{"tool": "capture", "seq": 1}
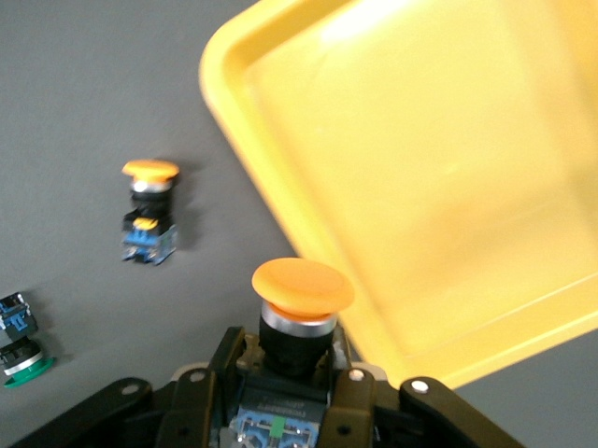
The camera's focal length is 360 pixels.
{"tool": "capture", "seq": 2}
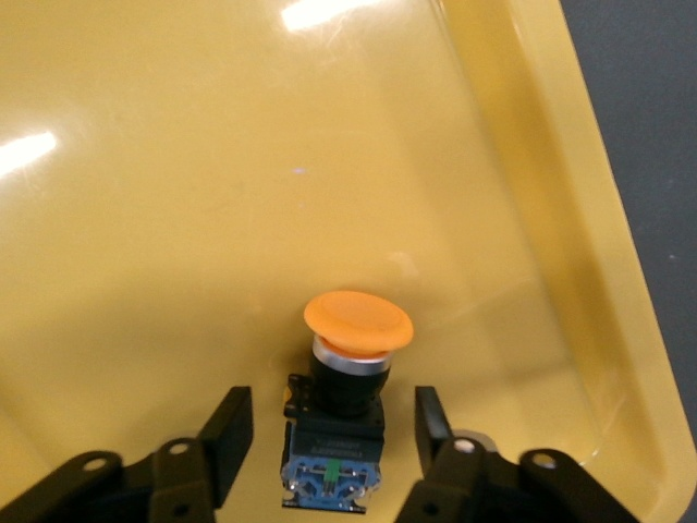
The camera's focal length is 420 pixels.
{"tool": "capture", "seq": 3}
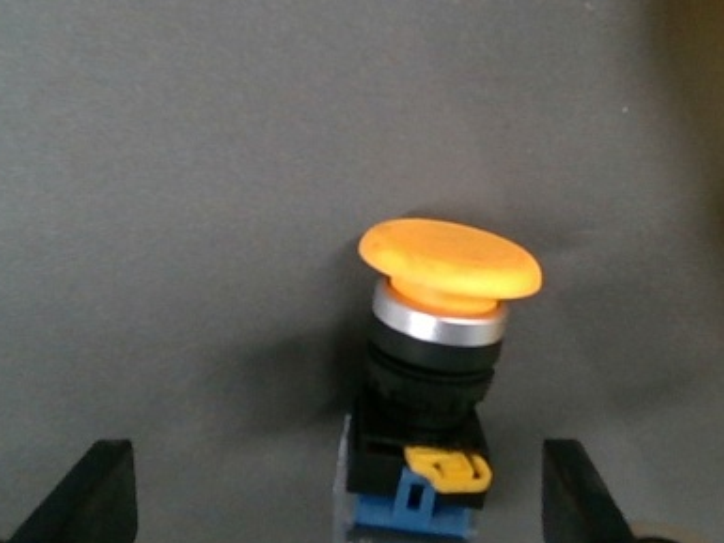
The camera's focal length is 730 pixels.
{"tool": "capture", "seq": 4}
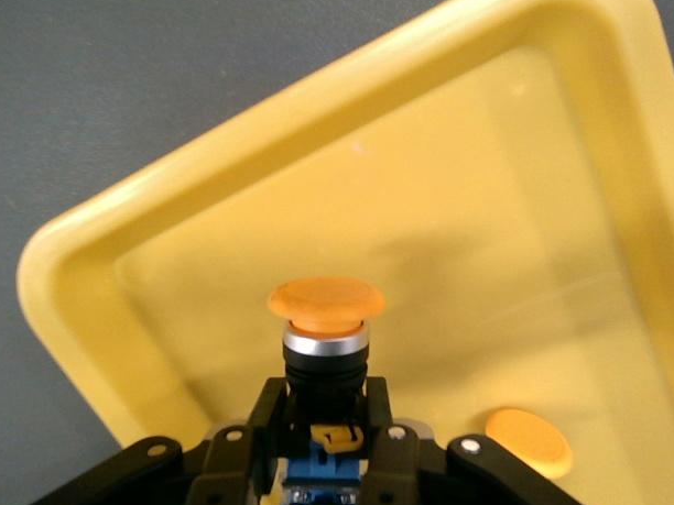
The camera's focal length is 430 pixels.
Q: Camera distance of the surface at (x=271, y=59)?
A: 179 mm.
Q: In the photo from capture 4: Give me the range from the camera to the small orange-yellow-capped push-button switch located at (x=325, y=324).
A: 135 mm.
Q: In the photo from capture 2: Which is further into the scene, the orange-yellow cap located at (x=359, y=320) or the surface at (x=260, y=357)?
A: The surface at (x=260, y=357).
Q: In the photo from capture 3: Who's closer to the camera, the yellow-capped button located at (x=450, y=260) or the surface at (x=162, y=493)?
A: The yellow-capped button located at (x=450, y=260).
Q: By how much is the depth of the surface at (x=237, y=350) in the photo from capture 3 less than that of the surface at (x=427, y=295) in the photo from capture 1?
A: 132 mm.
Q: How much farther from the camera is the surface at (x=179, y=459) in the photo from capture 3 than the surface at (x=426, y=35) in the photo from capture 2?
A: 44 mm.
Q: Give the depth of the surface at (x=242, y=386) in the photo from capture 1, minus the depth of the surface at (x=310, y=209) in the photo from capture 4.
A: -53 mm.
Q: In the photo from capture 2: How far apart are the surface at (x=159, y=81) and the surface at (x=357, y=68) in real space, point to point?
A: 68 mm.
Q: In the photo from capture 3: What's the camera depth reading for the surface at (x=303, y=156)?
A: 169 mm.
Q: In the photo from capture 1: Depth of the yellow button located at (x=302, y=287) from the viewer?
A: 136 mm.
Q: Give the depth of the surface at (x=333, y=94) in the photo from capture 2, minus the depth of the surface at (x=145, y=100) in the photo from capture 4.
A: -37 mm.
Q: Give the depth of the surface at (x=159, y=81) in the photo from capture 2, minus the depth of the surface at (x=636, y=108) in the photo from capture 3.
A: -22 mm.
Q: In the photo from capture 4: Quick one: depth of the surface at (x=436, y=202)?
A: 188 mm.
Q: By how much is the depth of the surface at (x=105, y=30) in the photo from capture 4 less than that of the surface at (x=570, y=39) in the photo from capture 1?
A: 75 mm.
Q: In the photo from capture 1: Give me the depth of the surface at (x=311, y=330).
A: 131 mm.
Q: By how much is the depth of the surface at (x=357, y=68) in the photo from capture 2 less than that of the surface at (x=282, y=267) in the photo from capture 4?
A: 52 mm.
